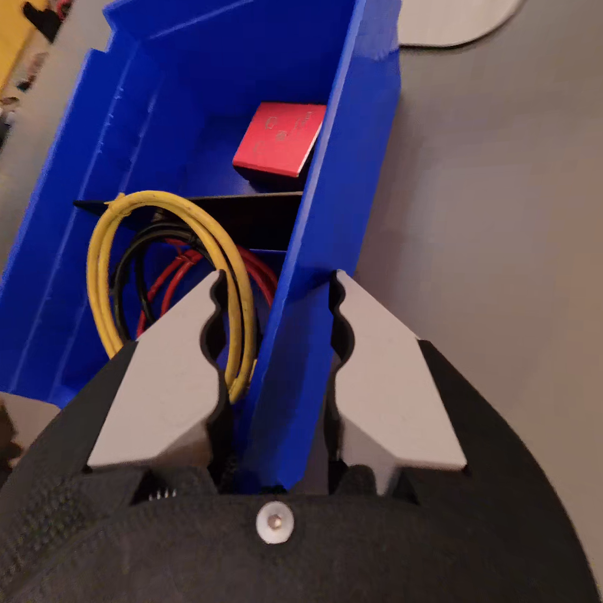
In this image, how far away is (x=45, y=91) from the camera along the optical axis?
19.74 inches

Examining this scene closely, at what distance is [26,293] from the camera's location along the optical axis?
0.652 feet

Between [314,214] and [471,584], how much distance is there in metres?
0.107

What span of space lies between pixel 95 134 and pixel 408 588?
0.954 feet

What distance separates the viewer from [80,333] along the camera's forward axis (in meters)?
0.226

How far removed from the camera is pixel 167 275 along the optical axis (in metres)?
0.247

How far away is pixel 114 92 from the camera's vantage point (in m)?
0.228

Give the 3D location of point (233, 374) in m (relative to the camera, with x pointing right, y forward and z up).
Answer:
(-0.033, 0.150, -0.035)

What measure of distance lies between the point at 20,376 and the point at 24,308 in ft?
0.151

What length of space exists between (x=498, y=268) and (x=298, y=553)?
6.85 inches

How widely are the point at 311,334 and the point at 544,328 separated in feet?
0.371

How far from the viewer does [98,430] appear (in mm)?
64

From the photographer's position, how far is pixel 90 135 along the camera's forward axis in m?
0.220

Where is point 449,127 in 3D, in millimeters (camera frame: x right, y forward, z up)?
(90, 205, 108)

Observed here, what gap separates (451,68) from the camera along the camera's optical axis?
0.700 ft

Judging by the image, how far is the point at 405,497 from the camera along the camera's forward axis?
0.064 metres

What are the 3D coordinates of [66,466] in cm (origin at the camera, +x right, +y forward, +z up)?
(-4.5, 5.7, -3.1)

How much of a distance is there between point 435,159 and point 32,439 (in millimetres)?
440
